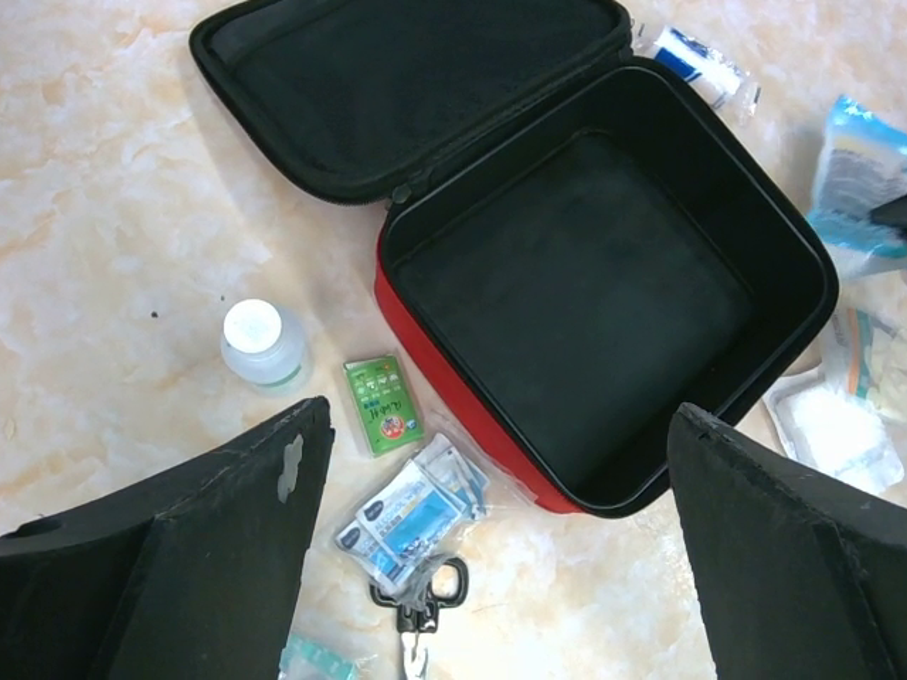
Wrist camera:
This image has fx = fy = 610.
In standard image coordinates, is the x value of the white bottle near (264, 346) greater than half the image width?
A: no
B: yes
A
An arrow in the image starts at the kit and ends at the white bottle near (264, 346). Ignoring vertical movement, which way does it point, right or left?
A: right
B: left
B
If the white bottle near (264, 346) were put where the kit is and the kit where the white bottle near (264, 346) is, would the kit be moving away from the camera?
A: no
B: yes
A
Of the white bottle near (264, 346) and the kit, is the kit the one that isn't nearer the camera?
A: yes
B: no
A
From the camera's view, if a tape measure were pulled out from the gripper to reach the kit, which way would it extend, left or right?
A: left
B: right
B
